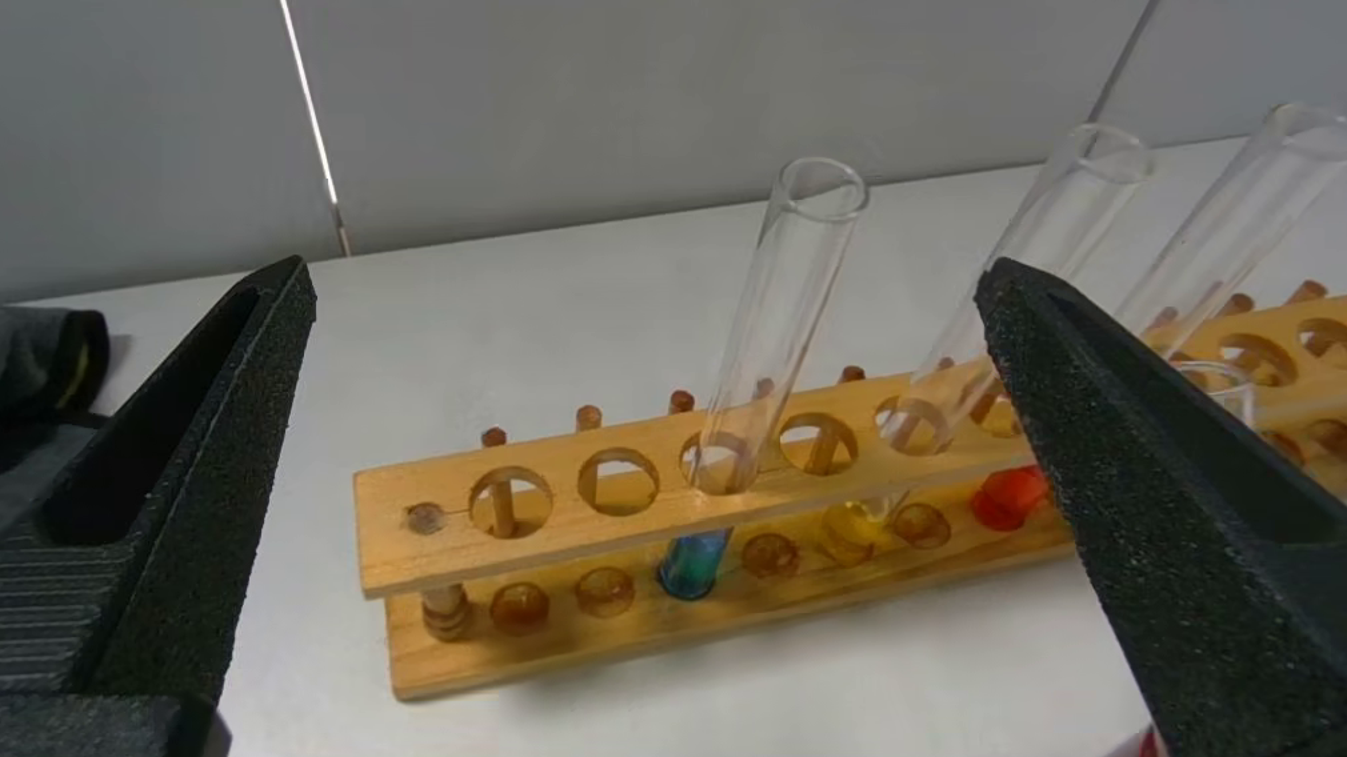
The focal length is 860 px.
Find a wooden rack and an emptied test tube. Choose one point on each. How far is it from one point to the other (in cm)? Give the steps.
Wooden rack: at (504, 519), depth ≈ 23.9 cm
Emptied test tube: at (1304, 145), depth ≈ 17.8 cm
Difference in the image plane ≈ 19.5 cm
Depth difference = 23.9 − 17.8 = 6.1 cm
Distance = √(difference in the image plane² + depth difference²) = √(19.5² + 6.1²) = 20.4 cm
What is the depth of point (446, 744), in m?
0.272
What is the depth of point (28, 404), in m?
0.339
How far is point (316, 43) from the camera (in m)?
0.352
